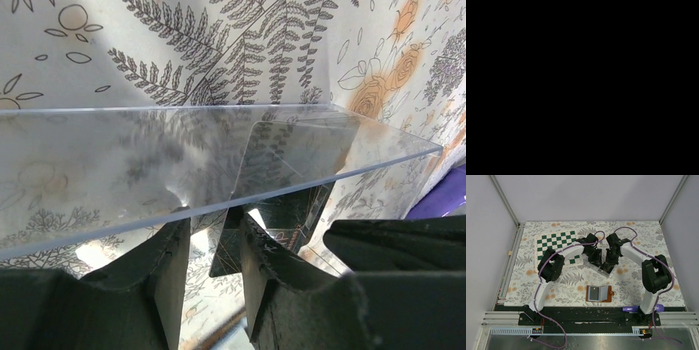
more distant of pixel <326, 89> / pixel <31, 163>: Pixel <326, 89>
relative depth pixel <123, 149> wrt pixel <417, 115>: -16 cm
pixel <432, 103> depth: 28 cm
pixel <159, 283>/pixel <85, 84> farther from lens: Pixel <85, 84>
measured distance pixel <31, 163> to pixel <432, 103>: 31 cm
